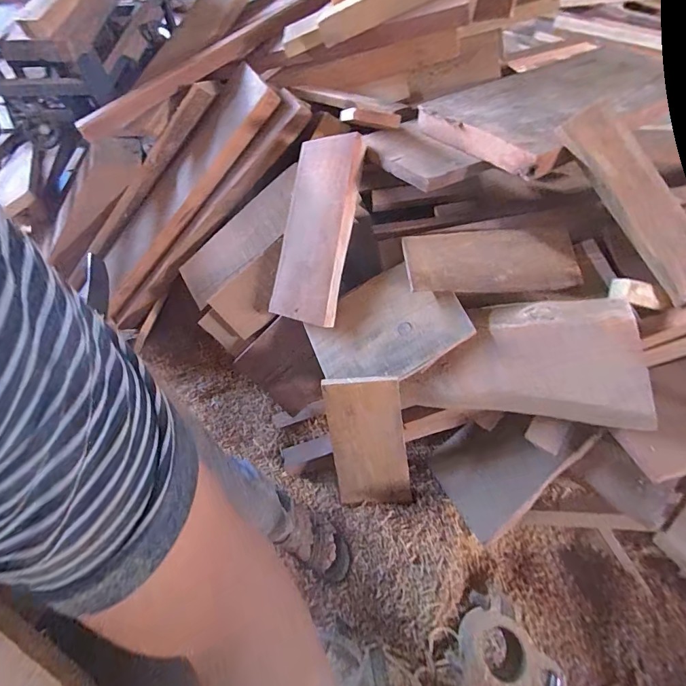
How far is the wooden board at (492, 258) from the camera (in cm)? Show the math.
Edge pixels: (405, 266), (576, 258)
Actual span: about 37.7 cm
Span in the image = sqrt((576 - 405)^2 + (266 - 258)^2) = 171 px
Focal length: about 390 px
Distance from the camera = focal length * actual span / span in the image = 390 * 37.7 / 171 = 86.0 cm
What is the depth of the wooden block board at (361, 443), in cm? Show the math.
Edge pixels: (360, 379), (374, 503)
Actual span: about 29.0 cm
Span in the image = sqrt((374 - 360)^2 + (503 - 379)^2) = 125 px
Distance from the camera = focal length * actual span / span in the image = 390 * 29.0 / 125 = 90.5 cm
